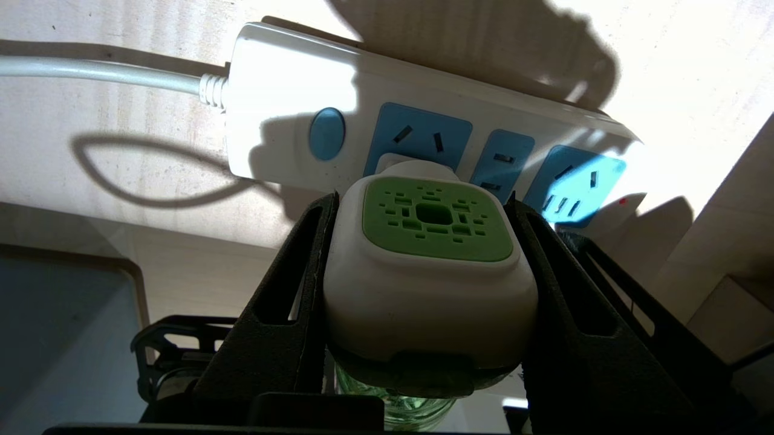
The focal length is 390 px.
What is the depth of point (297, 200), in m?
0.181
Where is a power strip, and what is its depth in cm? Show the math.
Location: (334, 106)
Edge pixels: (227, 95), (645, 172)
Size in the image = √((645 - 227)² + (172 - 95)²) = 425 px
Physical size ≈ 16.3 cm
Distance from the camera = focal length · physical size / size in the image = 390 · 16.3 / 425 = 15.0 cm
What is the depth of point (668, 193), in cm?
17.7
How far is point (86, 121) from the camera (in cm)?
15.8
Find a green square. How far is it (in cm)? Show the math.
Location: (428, 218)
Edge pixels: (363, 212), (505, 225)
Size in the image = √((505 - 363)² + (225 - 212)²) = 143 px
Physical size ≈ 3.3 cm
Distance from the camera = focal length · physical size / size in the image = 390 · 3.3 / 143 = 9.0 cm
